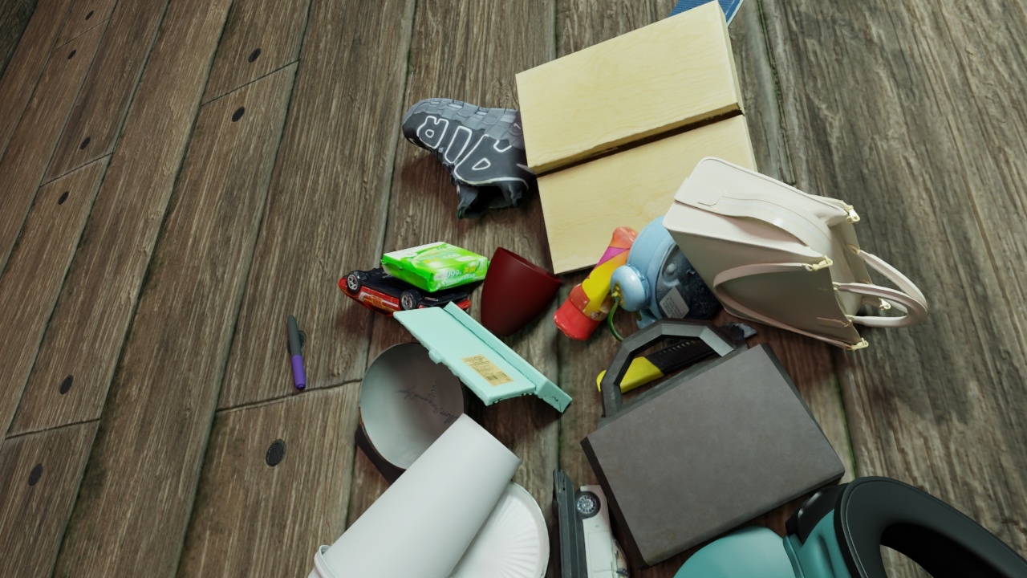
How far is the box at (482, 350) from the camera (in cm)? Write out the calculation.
Edges: (393, 314), (571, 400)
True span across the view: about 22.0 cm
Span in the image = sqrt((571 - 393)^2 + (400 - 314)^2) = 198 px
Focal length: about 740 px
Depth = focal length * true span / span in the image = 740 * 22.0 / 198 = 82.2 cm
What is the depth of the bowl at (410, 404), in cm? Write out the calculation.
Edges: (362, 450), (446, 367)
True span across the view: about 13.9 cm
Span in the image = sqrt((446 - 362)^2 + (450 - 367)^2) = 118 px
Depth = focal length * true span / span in the image = 740 * 13.9 / 118 = 87.2 cm
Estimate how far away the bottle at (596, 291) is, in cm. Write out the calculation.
Edges: (637, 232), (564, 334)
True span across the view: about 13.8 cm
Span in the image = sqrt((637 - 564)^2 + (334 - 232)^2) = 125 px
Depth = focal length * true span / span in the image = 740 * 13.8 / 125 = 81.7 cm
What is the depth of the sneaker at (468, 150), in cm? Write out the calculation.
Edges: (403, 135), (523, 135)
True span across the view: about 16.4 cm
Span in the image = 523 - 403 = 120 px
Depth = focal length * true span / span in the image = 740 * 16.4 / 120 = 101.1 cm
